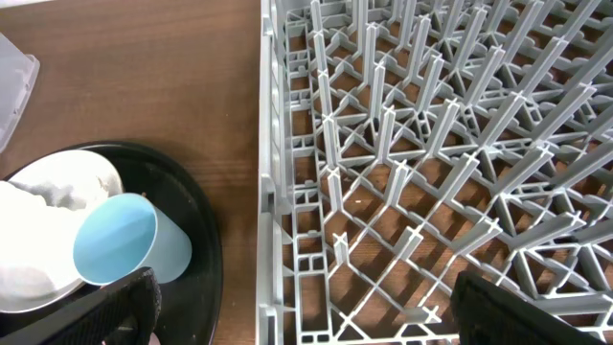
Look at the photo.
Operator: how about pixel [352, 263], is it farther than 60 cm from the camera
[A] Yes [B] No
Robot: [B]
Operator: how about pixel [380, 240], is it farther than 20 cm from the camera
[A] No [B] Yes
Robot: [B]
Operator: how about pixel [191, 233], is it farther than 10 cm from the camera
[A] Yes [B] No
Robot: [A]
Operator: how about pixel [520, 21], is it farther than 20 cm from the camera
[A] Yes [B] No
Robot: [A]
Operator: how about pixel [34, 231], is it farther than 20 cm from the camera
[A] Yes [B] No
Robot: [A]
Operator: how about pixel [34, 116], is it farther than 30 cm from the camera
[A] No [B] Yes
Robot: [B]
